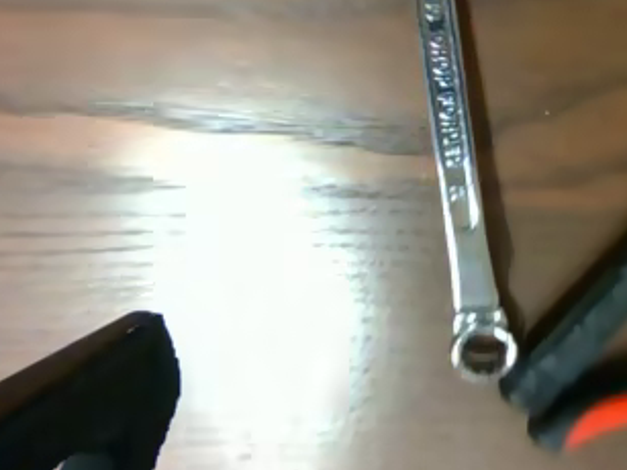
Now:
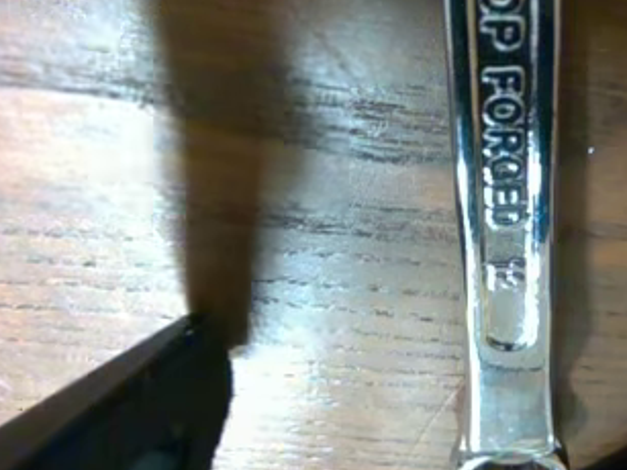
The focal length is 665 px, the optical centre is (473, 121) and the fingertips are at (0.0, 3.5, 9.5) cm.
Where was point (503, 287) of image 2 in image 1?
[456, 197]
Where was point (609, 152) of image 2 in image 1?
[502, 140]
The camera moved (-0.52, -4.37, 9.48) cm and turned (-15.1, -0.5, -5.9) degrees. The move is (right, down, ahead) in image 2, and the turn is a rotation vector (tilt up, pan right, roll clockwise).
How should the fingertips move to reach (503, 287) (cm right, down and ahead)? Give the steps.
Same point in image 1: (456, 197)
Lens distortion: small
Without the rotation = (456, 197) rotated by (15.1, 0.5, 5.9) degrees = (463, 19)
Disparity in y = 19 - 287 = -268 px
Pixels from centre = 19 - 121 = -102 px
Depth = (focal length * move down - pixels from centre * move ahead) / disparity = (665 * (-4.37) - (-102) * 9.48) / (-268) = (-2906.05 - (-966.96)) / (-268) = -1939.09 / (-268) = 7.2 cm
Right of the camera = (x - centre x) * depth / focal length = (503 - 473) * 7.2 / 665 = 0.3 cm
Down from the camera = (y - centre y) * depth / focal length = (287 - 121) * 7.2 / 665 = 1.8 cm
Offset = (right, down, depth) - fingertips = (0.3, 1.8, 7.2) - (0.0, 3.5, 9.5) = (0.3, -1.7, -2.3) cm
Between the fingers? no
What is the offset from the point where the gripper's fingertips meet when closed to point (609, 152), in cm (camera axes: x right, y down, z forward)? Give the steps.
Same point in image 1: (502, 140)
Lens distortion: small
Without the rotation = (502, 140) rotated by (15.1, 0.5, 5.9) degrees = (516, -35)
Disparity in y = -35 - 152 = -187 px
Pixels from centre = -35 - 121 = -156 px
Depth = (focal length * move down - pixels from centre * move ahead) / disparity = (665 * (-4.37) - (-156) * 9.48) / (-187) = (-2906.05 - (-1478.88)) / (-187) = -1427.17 / (-187) = 7.6 cm
Right of the camera = (x - centre x) * depth / focal length = (609 - 473) * 7.6 / 665 = 1.6 cm
Down from the camera = (y - centre y) * depth / focal length = (152 - 121) * 7.6 / 665 = 0.4 cm
Offset = (right, down, depth) - fingertips = (1.6, 0.4, 7.6) - (0.0, 3.5, 9.5) = (1.6, -3.1, -1.9) cm
Between the fingers? no
